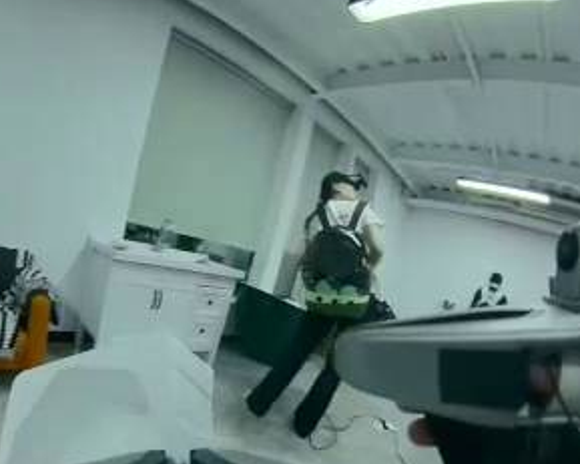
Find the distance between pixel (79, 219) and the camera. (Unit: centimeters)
161.5 centimeters.

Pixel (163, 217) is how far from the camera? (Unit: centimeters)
223.0 centimeters.

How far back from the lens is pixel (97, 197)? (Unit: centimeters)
170.1 centimeters.

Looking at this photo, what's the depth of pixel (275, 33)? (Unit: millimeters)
2536 millimeters.

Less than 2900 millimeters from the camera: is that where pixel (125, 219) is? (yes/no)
Yes.

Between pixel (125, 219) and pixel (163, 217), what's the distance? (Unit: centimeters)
38.3 centimeters.

